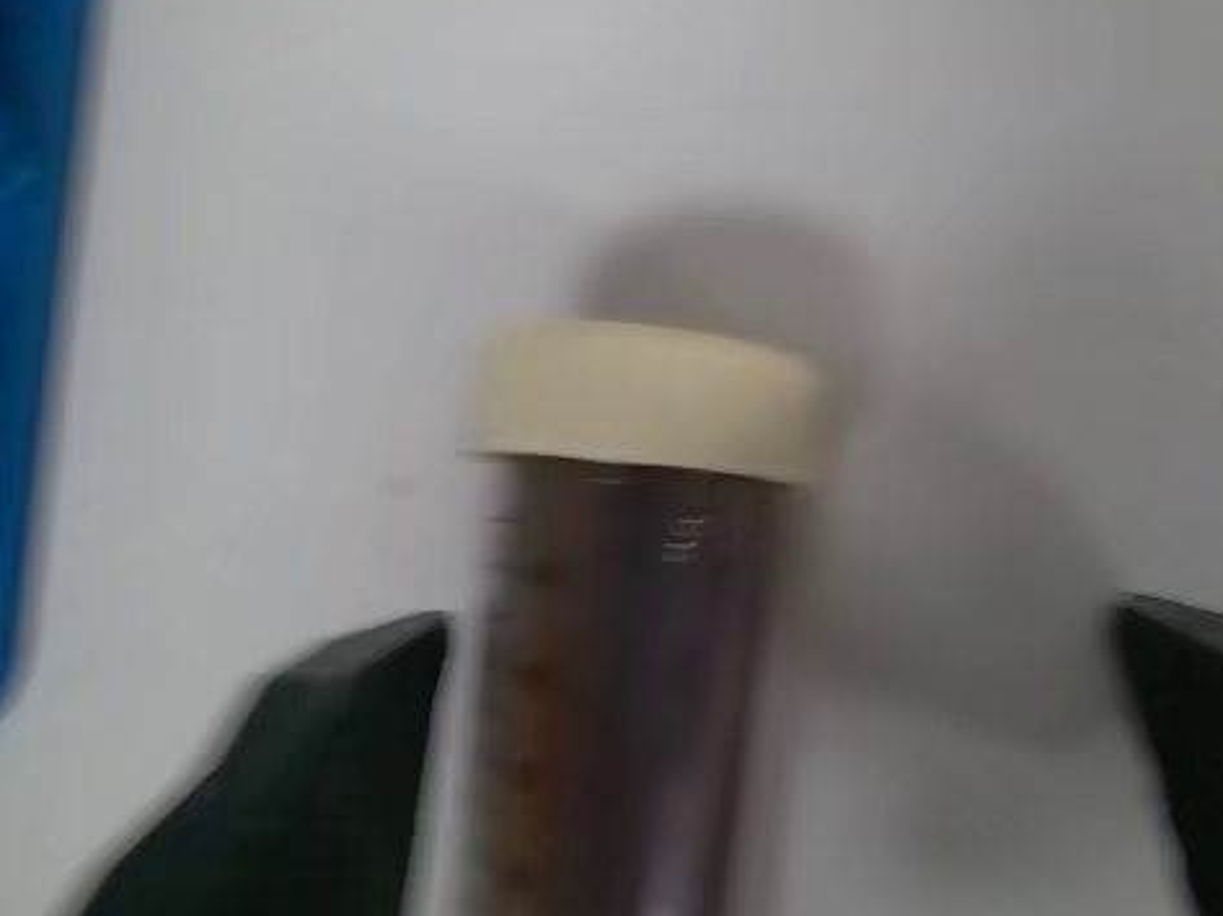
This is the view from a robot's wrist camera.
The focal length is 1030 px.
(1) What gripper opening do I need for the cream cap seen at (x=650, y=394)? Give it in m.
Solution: 0.012 metres
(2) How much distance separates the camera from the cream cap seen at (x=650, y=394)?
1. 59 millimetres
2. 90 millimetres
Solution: 2. 90 millimetres
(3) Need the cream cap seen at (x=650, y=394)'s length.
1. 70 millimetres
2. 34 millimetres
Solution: 2. 34 millimetres
